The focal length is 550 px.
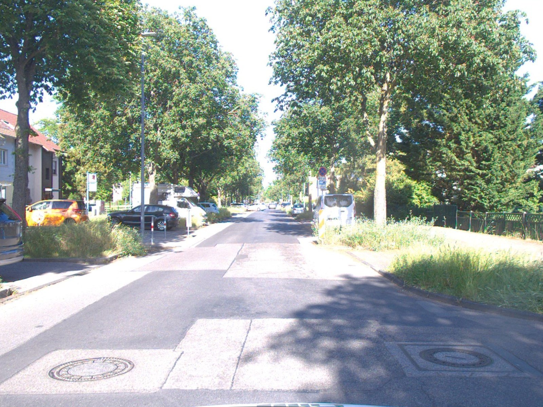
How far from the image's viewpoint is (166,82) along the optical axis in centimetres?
3500

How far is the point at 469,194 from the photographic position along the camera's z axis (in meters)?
26.9

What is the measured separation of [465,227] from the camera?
26984 mm

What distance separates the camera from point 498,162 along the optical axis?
83.9 ft

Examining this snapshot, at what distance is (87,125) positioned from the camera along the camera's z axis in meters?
31.9

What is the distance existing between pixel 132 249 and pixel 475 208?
18886mm

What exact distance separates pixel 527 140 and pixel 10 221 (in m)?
22.5

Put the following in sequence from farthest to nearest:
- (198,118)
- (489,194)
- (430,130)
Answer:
(198,118), (430,130), (489,194)

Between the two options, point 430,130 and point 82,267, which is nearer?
point 82,267

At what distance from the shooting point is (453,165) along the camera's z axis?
88.6 feet

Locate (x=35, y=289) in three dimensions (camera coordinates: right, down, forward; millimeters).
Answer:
(-4478, 1552, 10415)

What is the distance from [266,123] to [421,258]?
24.7m

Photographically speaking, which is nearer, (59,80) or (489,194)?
(59,80)

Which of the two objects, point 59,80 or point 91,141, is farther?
point 91,141

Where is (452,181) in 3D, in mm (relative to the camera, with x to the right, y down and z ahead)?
(9749, -1112, 29433)

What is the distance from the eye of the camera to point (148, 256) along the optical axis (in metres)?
17.0

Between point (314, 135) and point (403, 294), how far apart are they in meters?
30.1

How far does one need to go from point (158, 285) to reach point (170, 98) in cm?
2347

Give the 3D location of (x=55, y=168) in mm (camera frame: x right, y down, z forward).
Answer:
(-22697, -3499, 57536)

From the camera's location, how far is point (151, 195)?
35763 mm

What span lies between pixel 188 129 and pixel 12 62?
16.8 m

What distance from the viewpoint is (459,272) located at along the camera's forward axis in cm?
975

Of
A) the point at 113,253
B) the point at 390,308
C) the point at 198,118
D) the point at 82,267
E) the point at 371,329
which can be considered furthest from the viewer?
the point at 198,118
